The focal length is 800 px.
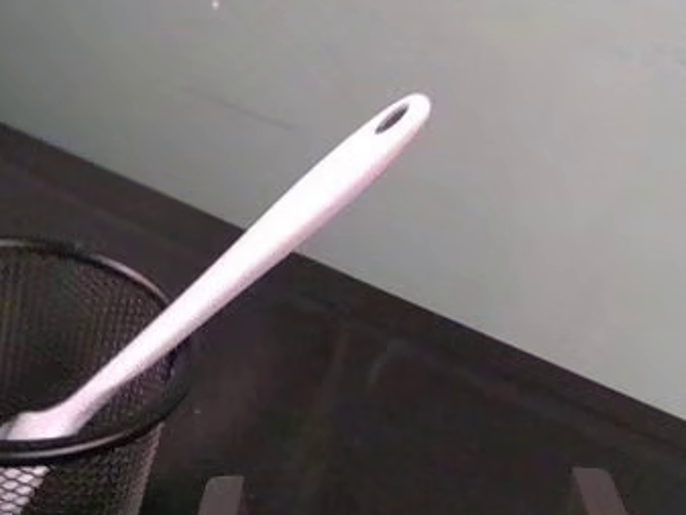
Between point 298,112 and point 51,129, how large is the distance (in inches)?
11.30

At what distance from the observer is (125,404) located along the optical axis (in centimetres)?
23.4

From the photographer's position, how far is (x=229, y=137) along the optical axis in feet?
2.63

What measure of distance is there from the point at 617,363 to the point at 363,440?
0.49 meters

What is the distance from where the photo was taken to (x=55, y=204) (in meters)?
0.44

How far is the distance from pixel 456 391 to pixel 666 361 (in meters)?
0.43

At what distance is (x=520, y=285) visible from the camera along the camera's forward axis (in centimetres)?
77.7

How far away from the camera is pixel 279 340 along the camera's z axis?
405 millimetres

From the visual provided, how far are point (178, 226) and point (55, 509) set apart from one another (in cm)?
28.1

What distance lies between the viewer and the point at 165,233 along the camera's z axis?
451mm

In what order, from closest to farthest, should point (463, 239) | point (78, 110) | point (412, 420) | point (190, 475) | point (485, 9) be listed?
point (190, 475)
point (412, 420)
point (485, 9)
point (463, 239)
point (78, 110)

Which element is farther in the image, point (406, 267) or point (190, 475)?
point (406, 267)

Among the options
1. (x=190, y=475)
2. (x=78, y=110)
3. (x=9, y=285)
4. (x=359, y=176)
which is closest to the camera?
(x=359, y=176)

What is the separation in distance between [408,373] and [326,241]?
1.375ft

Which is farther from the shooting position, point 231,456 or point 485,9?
point 485,9

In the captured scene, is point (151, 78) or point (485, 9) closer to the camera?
point (485, 9)

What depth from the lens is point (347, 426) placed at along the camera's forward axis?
0.37 m

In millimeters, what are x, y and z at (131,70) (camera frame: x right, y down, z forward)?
(-214, -190, 804)

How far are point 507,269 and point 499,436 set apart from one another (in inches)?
15.79

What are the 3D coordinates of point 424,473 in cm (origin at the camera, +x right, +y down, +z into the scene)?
(3.6, 9.4, 35.7)

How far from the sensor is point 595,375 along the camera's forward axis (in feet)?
2.60

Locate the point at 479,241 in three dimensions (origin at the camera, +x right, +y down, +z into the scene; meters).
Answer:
(0.131, -0.016, 0.769)

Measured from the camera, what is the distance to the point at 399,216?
783 mm
